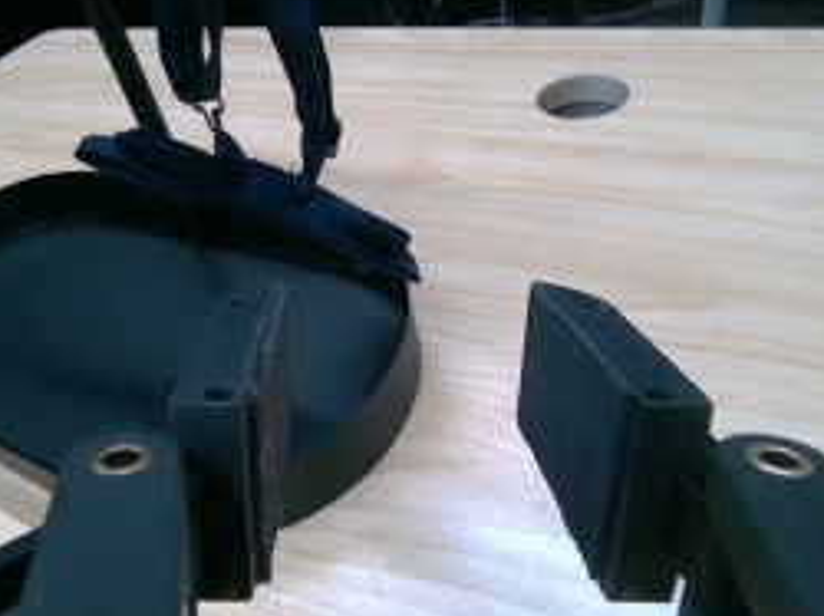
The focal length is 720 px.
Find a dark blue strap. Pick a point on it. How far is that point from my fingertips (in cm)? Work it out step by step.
Where the fingertips would meet: pixel (404, 357), depth ≈ 11.2 cm
Dark blue strap: pixel (146, 159), depth ≈ 21.8 cm
Ahead = object depth - fingertip depth = 21.8 - 11.2 = 10.6 cm
Right of the fingertips ≈ -7.0 cm
Down from the fingertips ≈ -5.4 cm
Distance = √(ahead² + right² + down²) = √(10.6² + (-7.0)² + (-5.4)²) = 13.8 cm
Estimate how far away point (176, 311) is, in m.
0.33
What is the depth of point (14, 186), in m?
0.41
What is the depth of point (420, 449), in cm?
25.3
